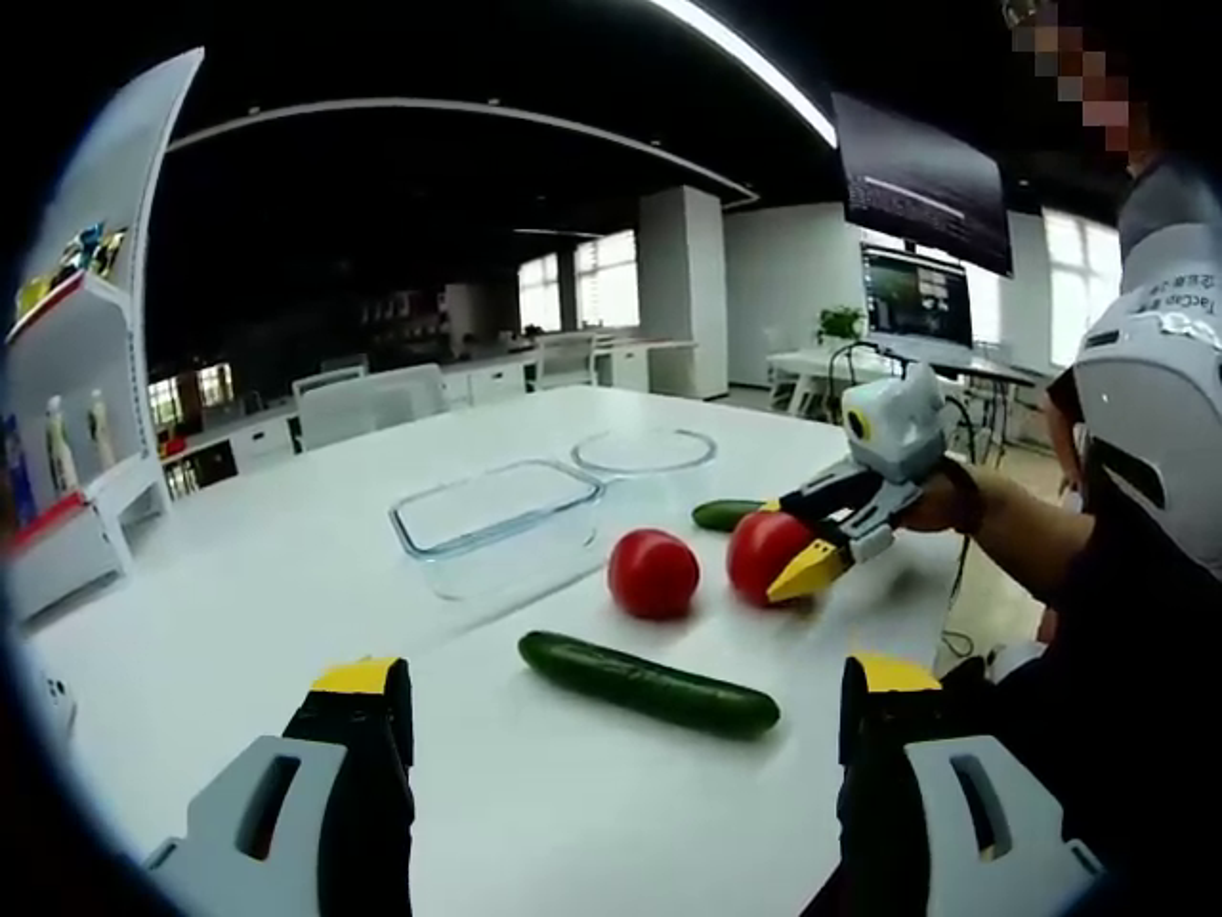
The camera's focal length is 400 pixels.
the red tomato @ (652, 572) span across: 66 mm
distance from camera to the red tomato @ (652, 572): 272 mm
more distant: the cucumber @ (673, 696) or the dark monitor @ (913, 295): the dark monitor
